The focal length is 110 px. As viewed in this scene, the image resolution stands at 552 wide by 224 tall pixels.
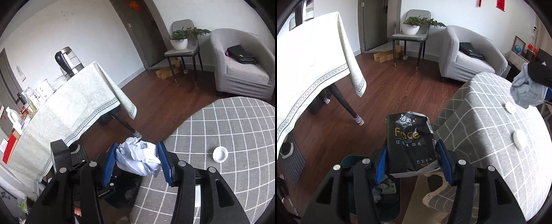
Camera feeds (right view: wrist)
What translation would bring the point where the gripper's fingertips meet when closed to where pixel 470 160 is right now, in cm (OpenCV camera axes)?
(8.9, 3.7, 0.5)

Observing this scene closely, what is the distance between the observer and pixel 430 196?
0.213m

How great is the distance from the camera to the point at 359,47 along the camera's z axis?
1607 mm

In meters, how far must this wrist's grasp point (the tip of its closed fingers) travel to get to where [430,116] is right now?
0.696

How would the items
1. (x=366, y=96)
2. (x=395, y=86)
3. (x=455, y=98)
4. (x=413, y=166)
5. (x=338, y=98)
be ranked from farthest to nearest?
(x=395, y=86) > (x=366, y=96) > (x=338, y=98) > (x=455, y=98) > (x=413, y=166)

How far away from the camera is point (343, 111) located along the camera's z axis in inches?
30.40

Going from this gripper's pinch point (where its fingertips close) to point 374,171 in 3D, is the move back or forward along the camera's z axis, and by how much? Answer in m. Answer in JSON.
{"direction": "back", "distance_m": 0.065}

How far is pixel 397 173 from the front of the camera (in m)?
0.086

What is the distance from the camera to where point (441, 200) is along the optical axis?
0.549ft

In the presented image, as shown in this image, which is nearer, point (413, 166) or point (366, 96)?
point (413, 166)

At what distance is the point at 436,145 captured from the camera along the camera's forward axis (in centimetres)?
10.9

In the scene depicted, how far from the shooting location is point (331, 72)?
0.282 meters

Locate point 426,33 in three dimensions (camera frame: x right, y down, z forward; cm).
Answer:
(16.7, -107.2, 109.7)

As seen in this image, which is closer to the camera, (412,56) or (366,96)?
(366,96)

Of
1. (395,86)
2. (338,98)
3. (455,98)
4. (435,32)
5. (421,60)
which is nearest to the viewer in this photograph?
(455,98)

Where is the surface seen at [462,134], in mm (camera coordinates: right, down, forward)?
(79, 32, 155)

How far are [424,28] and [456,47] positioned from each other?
688 millimetres

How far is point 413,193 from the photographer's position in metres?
0.464

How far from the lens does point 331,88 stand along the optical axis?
404mm

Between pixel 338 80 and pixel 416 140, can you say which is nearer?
pixel 416 140

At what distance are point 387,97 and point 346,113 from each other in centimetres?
39.5

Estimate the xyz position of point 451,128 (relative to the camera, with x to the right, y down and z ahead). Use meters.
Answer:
(0.072, 0.027, 0.193)

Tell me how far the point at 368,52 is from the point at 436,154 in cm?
226.6

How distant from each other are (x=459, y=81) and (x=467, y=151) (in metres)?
1.232

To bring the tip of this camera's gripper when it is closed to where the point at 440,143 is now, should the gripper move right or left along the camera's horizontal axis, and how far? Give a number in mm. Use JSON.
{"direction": "right", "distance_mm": 27}

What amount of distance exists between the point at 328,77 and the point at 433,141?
1.369 feet

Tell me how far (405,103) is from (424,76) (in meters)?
0.505
